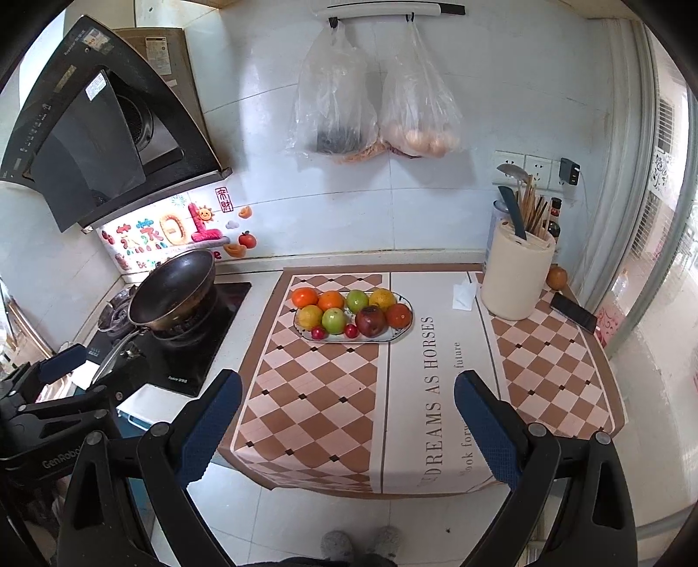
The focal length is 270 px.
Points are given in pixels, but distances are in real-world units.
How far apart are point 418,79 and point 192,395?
0.829 metres

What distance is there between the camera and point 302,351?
0.597m

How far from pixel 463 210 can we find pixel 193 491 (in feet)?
5.572

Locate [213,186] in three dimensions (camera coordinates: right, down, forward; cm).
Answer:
(-38.6, -31.9, 66.9)

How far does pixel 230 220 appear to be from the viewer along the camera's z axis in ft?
2.445

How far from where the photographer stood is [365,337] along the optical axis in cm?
59.5

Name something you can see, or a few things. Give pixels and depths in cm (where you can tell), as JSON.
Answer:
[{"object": "oval white plate", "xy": [403, 299]}, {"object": "black wok", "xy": [172, 288], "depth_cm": 72.5}, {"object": "folded tissue", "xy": [463, 295], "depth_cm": 62.6}, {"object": "cream utensil holder", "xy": [517, 275], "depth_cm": 49.5}, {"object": "phone", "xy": [572, 312], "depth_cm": 53.4}, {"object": "dark red pomegranate", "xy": [371, 321], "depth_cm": 55.5}]

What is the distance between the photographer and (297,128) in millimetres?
430

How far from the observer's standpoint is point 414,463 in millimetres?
383

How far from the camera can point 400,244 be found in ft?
2.463

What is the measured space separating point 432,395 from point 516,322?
292mm

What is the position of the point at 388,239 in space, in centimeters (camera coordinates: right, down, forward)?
(11.8, -16.1, 74.5)

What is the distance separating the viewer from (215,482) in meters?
1.011

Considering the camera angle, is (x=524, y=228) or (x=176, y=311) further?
(x=176, y=311)

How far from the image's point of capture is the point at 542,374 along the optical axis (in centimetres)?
44.9

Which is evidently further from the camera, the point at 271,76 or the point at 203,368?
the point at 203,368

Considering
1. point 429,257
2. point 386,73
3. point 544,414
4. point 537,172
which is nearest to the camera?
point 544,414

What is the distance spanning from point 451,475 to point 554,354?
0.357 metres
